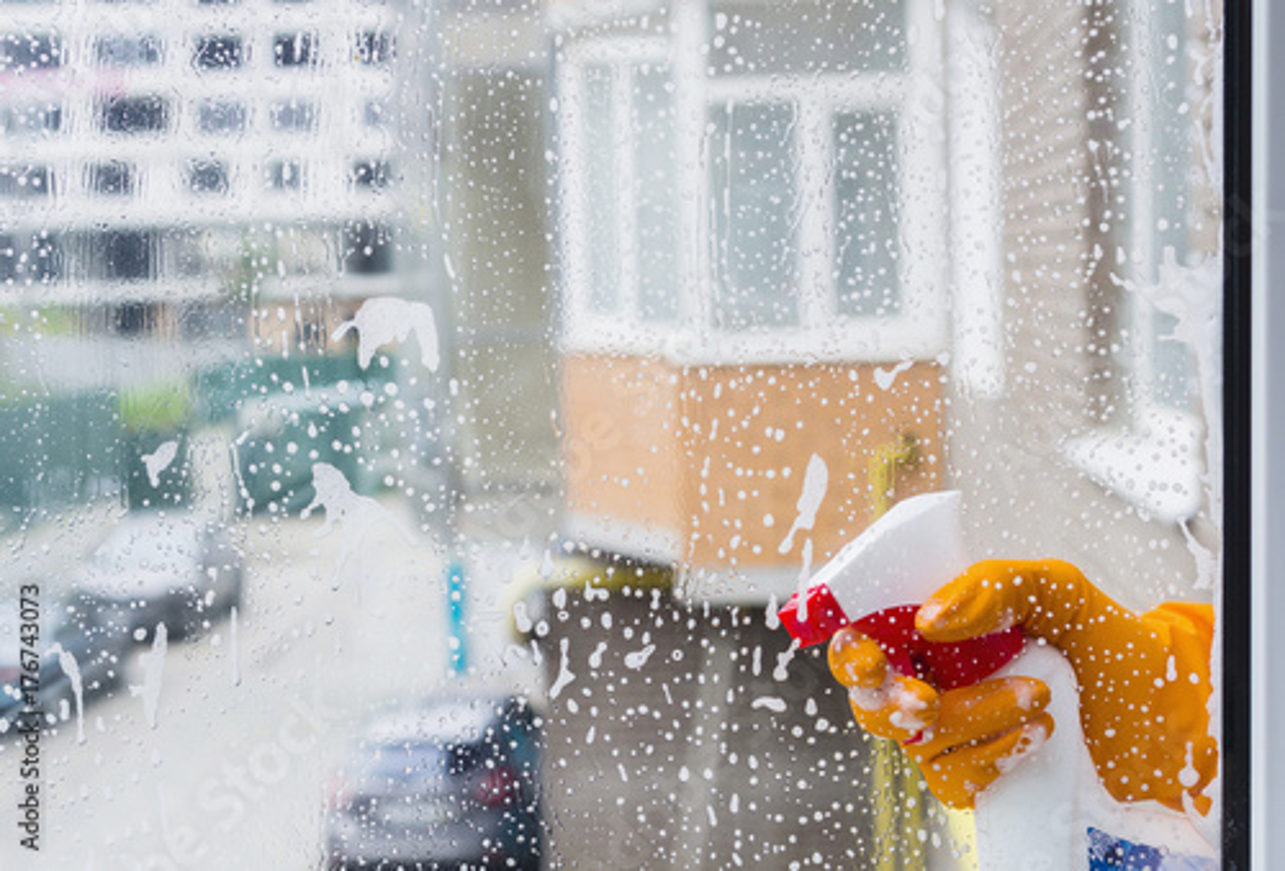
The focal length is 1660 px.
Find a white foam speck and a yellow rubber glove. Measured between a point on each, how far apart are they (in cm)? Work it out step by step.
White foam speck: pixel (808, 499), depth ≈ 81.9 cm
Yellow rubber glove: pixel (1106, 669), depth ≈ 77.5 cm
Offset across the image ≈ 15.5 cm
Depth offset = 81.9 - 77.5 = 4.4 cm
Straight-line distance = sqrt(offset across the image^2 + depth offset^2) = sqrt(15.5^2 + 4.4^2) = 16.1 cm
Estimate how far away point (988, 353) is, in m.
0.813
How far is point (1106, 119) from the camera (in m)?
0.808
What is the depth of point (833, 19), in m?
0.812
